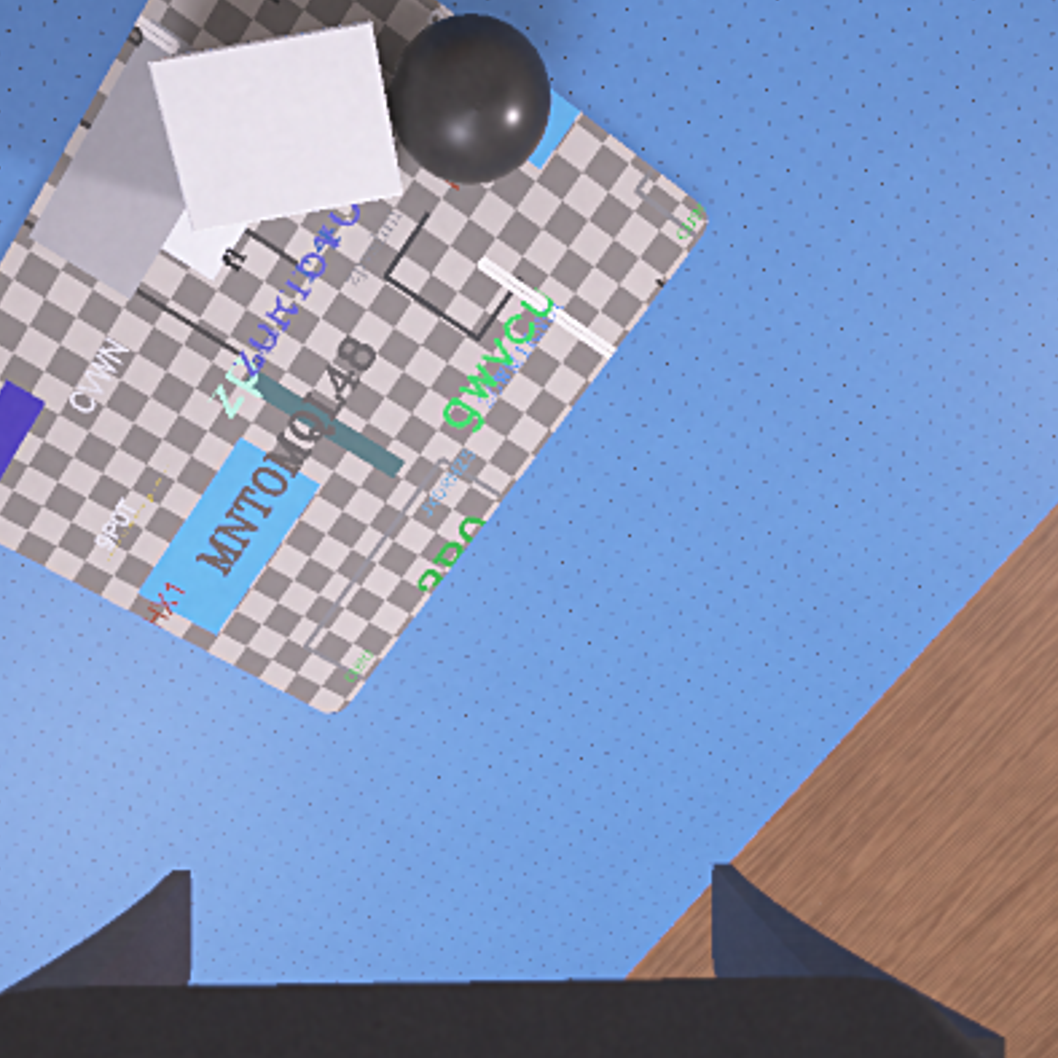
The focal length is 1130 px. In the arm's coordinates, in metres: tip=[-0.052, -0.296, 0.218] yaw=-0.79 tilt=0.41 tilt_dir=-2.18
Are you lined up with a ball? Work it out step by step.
Ball: at (471, 98)
Where the gripper would land: (389, 348)
Gap right in the image: about 0.027 m
Gap up in the image: about 0.098 m
Image right, in the arm's axes = (cos(yaw), sin(yaw)) = (cos(-0.79), sin(-0.79)) = (0.704, -0.710)
Image up, in the arm's axes = (-sin(yaw), cos(yaw)) = (0.710, 0.704)
Move = gap right * image right + gap up * image up = 0.027 * (0.704, -0.710) + 0.098 * (0.710, 0.704) = (0.089, 0.050) m
Goal = tip + move = (-0.052, -0.296) + (0.089, 0.050) = (0.037, -0.246) m
Distance to move = sqrt(0.089^2 + 0.050^2) = 0.102 m
Lined up (within 0.02 m)? 0.102 >= 0.02, so no
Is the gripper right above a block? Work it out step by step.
Block: at (277, 127)
Where the gripper would land: (389, 348)
Gap right in the image: about -0.036 m
Gap up in the image: about 0.089 m
Image right, in the arm's axes = (cos(yaw), sin(yaw)) = (cos(-0.79), sin(-0.79)) = (0.704, -0.710)
Image up, in the arm's axes = (-sin(yaw), cos(yaw)) = (0.710, 0.704)
Move = gap right * image right + gap up * image up = -0.036 * (0.704, -0.710) + 0.089 * (0.710, 0.704) = (0.038, 0.088) m
Goal = tip + move = (-0.052, -0.296) + (0.038, 0.088) = (-0.014, -0.208) m
Distance to move = sqrt(0.038^2 + 0.088^2) = 0.096 m
Lined up (within 0.02 m)? 0.096 >= 0.02, so no
